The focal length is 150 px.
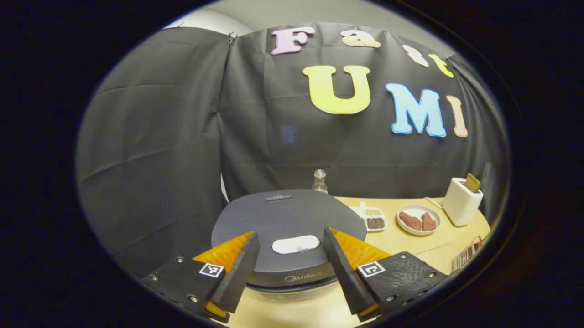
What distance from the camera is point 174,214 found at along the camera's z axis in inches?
20.78

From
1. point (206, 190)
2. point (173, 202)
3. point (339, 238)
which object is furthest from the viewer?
point (206, 190)

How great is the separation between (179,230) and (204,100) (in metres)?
0.860

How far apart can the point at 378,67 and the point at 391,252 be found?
3.037 feet

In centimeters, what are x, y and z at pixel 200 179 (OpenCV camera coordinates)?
(-52.3, 9.0, 70.7)

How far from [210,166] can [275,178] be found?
405 millimetres

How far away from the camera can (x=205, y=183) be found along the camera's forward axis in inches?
29.10

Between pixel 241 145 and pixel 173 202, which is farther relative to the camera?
pixel 241 145

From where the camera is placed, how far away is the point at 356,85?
22.10 inches

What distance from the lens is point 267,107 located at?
28.40 inches

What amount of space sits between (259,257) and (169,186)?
69.4 centimetres

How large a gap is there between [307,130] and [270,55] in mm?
618

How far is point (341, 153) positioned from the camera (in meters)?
0.674

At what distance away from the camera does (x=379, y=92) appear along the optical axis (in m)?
0.541

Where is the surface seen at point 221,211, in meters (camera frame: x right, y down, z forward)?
(-0.467, 0.345, 0.833)

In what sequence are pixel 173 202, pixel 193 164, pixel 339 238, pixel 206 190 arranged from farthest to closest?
pixel 206 190 → pixel 193 164 → pixel 173 202 → pixel 339 238

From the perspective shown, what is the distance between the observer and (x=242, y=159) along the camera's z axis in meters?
0.829

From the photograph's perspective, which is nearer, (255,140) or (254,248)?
(254,248)

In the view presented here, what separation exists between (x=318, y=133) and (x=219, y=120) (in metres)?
0.624

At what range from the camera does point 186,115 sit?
597 millimetres

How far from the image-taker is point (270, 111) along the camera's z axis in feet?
2.356

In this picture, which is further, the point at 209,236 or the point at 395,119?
the point at 209,236

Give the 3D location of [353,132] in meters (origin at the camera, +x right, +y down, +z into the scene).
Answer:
(0.288, -0.175, 0.630)
